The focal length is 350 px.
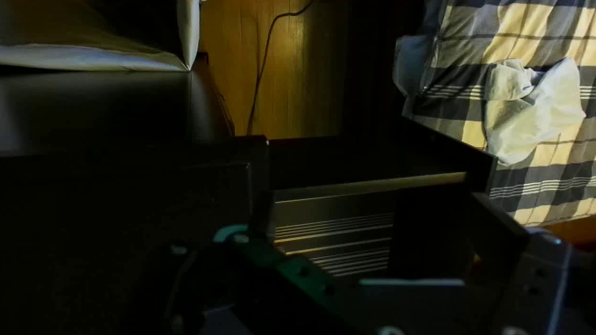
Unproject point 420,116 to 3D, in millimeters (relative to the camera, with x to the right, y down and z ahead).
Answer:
(356, -149, 1010)

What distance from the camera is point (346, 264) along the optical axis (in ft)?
1.854

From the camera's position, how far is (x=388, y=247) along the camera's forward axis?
573 millimetres

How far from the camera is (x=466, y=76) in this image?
36.94 inches

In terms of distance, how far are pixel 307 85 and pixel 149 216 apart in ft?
4.050

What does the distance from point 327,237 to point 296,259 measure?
448 millimetres

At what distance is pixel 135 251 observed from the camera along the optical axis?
24.6 centimetres

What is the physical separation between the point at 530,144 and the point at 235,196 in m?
1.095

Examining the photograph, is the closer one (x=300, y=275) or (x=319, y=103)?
(x=300, y=275)

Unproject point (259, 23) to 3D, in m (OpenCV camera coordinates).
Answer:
(-0.141, -0.531, 1.286)

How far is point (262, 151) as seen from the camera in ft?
0.803

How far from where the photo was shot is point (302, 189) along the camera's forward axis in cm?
32.4

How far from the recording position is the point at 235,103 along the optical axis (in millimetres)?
1360

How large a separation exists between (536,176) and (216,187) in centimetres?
123.7

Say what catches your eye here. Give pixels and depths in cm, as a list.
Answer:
- plaid bedspread [541, 185]: 117.0 cm

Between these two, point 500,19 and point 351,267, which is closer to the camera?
point 351,267

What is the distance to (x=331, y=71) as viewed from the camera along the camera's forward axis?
141.4 centimetres
